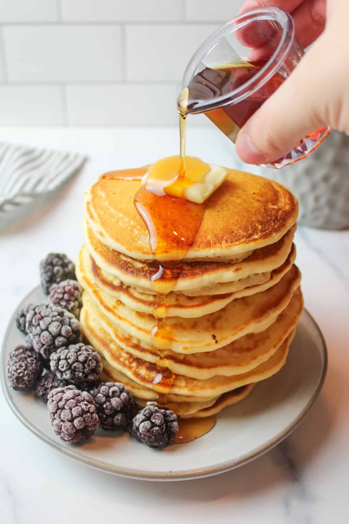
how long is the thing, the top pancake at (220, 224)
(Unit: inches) roughly 3.8 inches
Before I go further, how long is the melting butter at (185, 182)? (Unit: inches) roughly 1.5 inches
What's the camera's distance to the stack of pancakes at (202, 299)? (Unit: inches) roughly 14.3 inches
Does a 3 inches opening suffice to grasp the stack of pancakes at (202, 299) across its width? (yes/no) no
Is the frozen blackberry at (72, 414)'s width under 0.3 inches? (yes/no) no
